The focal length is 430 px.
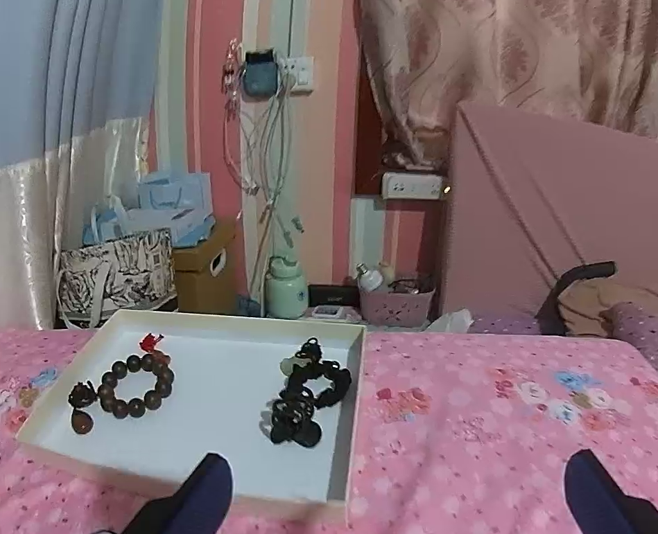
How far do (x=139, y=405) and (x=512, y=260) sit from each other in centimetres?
89.6

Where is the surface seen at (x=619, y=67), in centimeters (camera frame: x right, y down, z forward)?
(72.3, -56.7, 84.9)

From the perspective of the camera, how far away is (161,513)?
7.7cm

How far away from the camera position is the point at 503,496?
29.1cm

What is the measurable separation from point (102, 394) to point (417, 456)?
0.332m

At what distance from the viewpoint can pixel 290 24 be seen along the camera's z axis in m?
0.937

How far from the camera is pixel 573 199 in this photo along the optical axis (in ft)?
3.125

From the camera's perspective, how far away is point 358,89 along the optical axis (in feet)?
3.261

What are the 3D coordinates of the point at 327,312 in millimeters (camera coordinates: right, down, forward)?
(-4, 121, 1151)

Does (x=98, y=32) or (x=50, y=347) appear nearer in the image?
(x=50, y=347)

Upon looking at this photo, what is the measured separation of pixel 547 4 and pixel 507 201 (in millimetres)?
542

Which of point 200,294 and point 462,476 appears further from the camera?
point 200,294

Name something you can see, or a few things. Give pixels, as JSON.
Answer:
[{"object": "tray", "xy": [343, 480]}]

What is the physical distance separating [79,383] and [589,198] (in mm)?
1128

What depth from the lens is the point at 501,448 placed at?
0.338m

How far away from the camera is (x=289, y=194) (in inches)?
43.77

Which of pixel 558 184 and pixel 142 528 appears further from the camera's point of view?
pixel 558 184

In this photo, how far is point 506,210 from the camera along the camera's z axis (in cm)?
96.4
